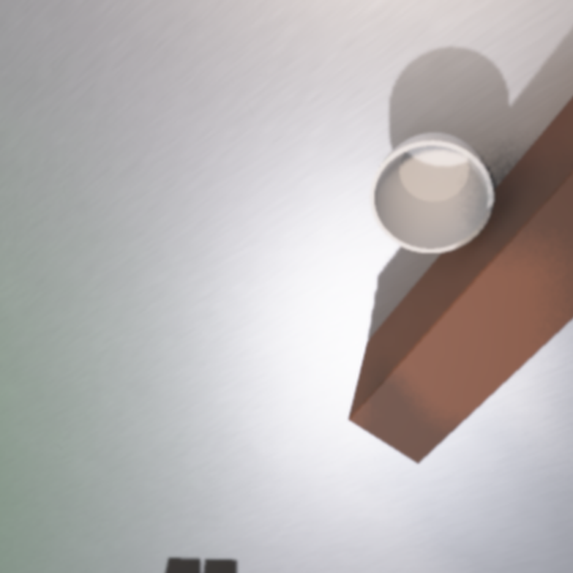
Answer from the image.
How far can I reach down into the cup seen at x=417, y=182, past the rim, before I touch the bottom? Approx. 42 millimeters
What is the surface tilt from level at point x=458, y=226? Approx. 81 deg
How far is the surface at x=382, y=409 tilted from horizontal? Approx. 0 deg
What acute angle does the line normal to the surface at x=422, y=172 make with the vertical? Approx. 0 deg
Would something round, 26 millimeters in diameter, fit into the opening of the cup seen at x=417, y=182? Yes
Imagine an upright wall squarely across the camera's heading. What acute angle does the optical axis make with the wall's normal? Approx. 58 deg
